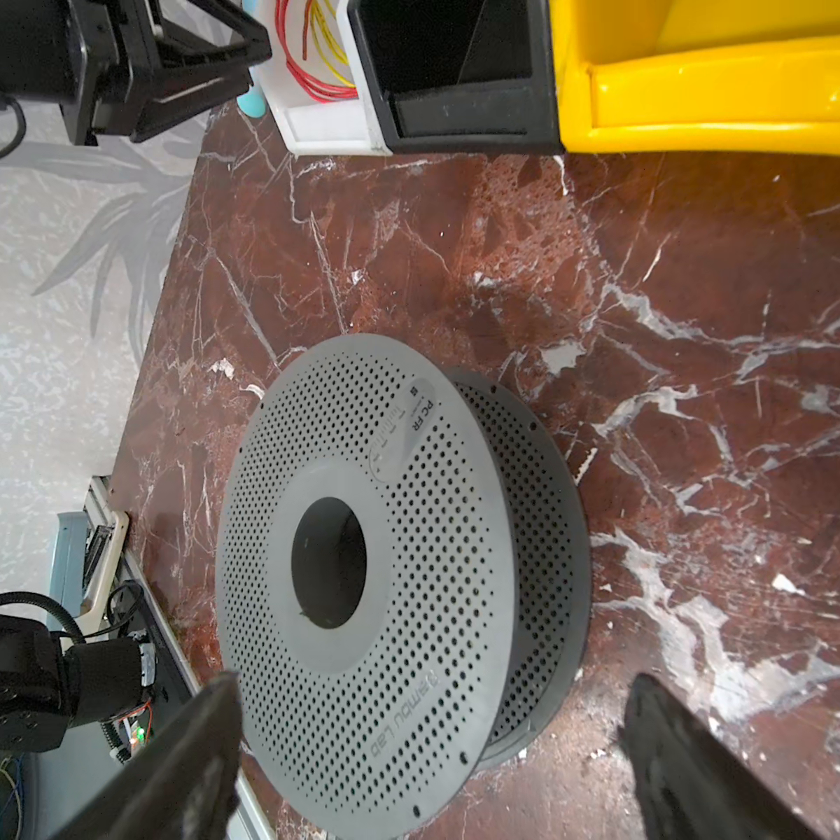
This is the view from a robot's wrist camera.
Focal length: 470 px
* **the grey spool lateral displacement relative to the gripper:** 0.9 centimeters left
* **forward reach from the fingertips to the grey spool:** 7.9 centimeters
